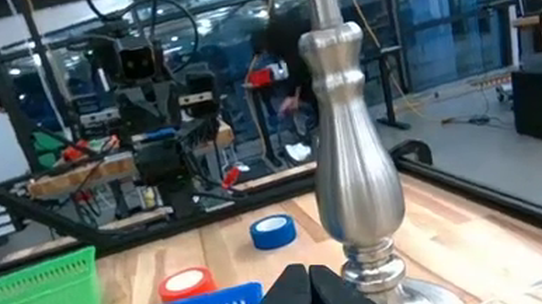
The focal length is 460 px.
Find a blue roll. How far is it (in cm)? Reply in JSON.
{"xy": [273, 230], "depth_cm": 60.4}
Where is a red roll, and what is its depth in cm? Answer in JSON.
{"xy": [188, 283], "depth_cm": 52.4}
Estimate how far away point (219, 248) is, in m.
0.660
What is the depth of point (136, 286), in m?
0.605
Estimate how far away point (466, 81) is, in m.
4.729
